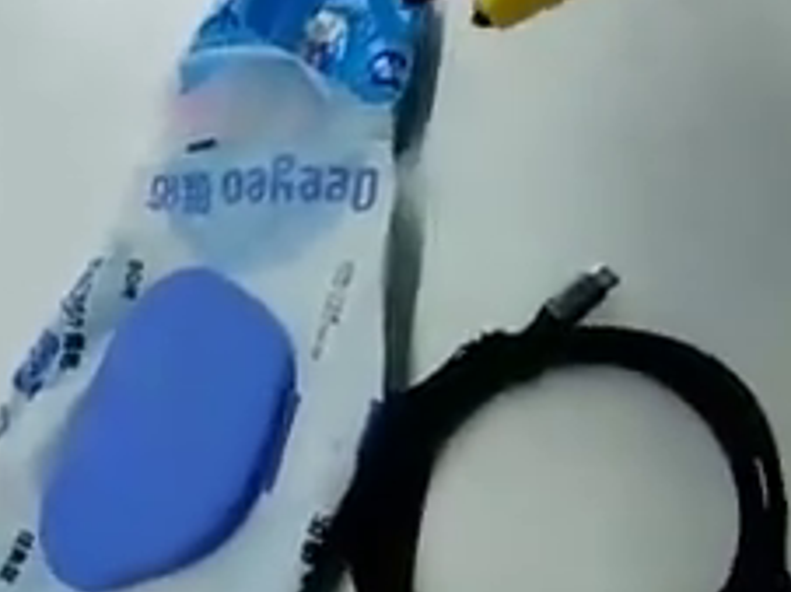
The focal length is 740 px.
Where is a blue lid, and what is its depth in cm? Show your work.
Position in the image: (173, 443)
Endpoints: (92, 590), (251, 297)
Apparent size = sqrt((251 - 92)**2 + (590 - 297)**2) = 333 px
Physical size ~ 10.3 cm
Distance from the camera = focal length * physical size / apparent size = 740 * 10.3 / 333 = 22.9 cm
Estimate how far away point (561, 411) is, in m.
0.218
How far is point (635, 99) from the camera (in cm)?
27.5
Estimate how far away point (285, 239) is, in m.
0.246
